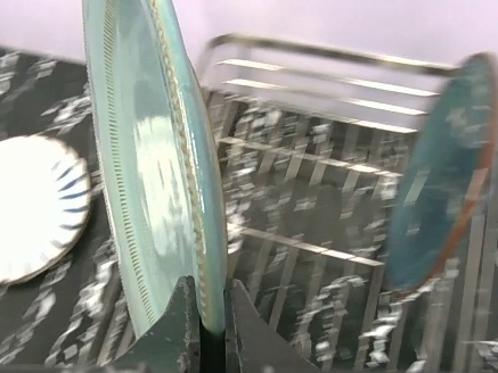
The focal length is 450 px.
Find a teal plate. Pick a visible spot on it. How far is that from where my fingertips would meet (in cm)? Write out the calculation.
Where the fingertips would meet: at (213, 290), depth ~ 14.9 cm
Teal plate: at (448, 210), depth ~ 31.2 cm
Ahead = object depth - fingertip depth = 31.2 - 14.9 = 16.3 cm
Right of the fingertips ~ 16.3 cm
Down from the fingertips ~ -3.4 cm
Total distance = sqrt(ahead**2 + right**2 + down**2) = sqrt(16.3**2 + 16.3**2 + (-3.4)**2) = 23.3 cm
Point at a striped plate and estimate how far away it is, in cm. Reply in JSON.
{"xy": [10, 213], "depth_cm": 56.4}
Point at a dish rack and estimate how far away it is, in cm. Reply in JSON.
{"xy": [313, 122], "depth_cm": 56.1}
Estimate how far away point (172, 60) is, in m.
0.102
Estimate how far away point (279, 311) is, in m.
0.485
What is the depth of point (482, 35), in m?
0.396
